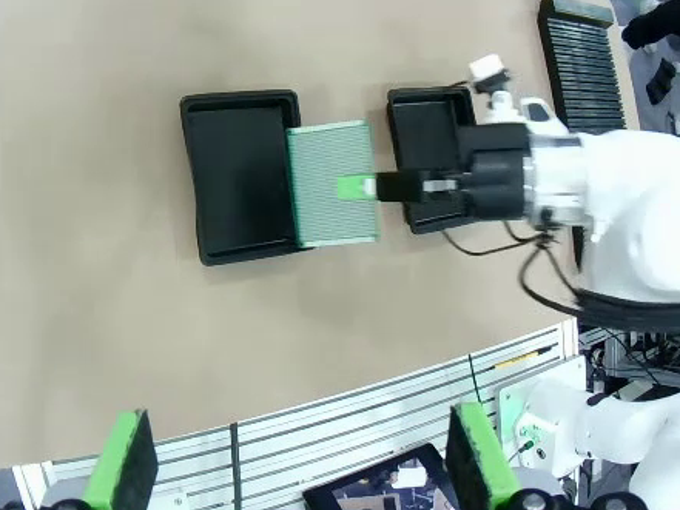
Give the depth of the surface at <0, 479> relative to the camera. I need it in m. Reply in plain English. Along the camera's viewing axis, the surface at <0, 479> is 1.228 m out.
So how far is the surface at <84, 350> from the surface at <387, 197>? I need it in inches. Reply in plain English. In the real scene, the surface at <84, 350> and the surface at <387, 197> are separated by 14.3 in, point to point.
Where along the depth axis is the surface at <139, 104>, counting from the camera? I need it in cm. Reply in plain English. Seen from the camera, the surface at <139, 104> lies at a depth of 58.0 cm.
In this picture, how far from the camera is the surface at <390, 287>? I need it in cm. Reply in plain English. The depth of the surface at <390, 287> is 72.5 cm.
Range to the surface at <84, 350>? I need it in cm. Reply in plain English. In this image, the depth of the surface at <84, 350> is roughly 55.5 cm.
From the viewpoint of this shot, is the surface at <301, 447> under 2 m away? Yes
